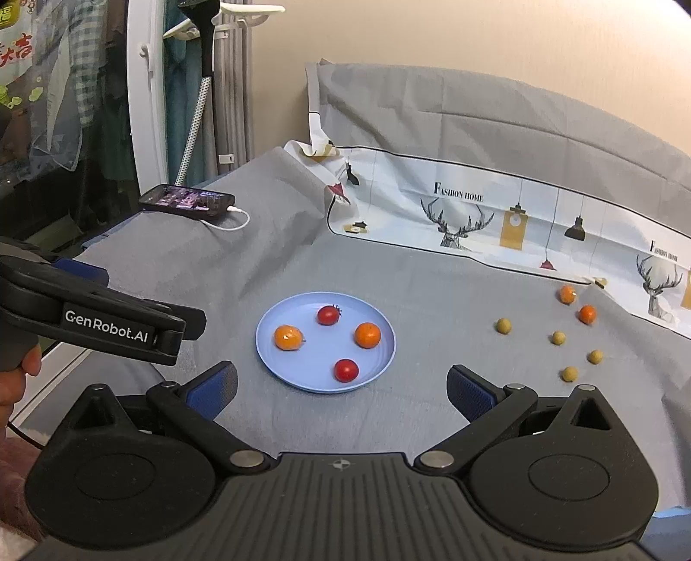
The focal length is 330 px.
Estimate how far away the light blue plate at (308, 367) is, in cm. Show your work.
True size ≈ 19.9 cm
Edges: (256, 342), (395, 342)
Size in the image = 395 − 256 = 139 px
Distance = focal length × true size / size in the image = 330 × 19.9 / 139 = 47.2 cm
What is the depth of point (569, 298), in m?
0.568
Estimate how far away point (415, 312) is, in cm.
55.5
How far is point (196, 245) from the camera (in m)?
0.427
